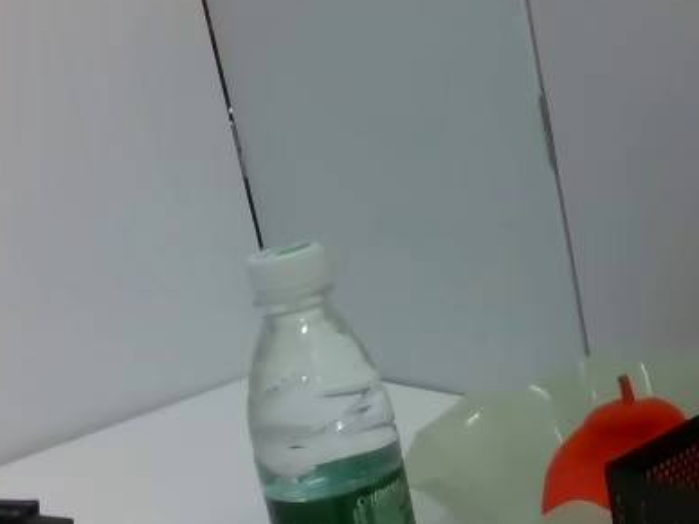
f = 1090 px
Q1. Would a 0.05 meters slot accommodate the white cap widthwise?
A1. yes

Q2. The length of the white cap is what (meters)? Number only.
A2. 0.030

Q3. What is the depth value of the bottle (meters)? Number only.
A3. 0.428

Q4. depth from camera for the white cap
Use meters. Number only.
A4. 0.424

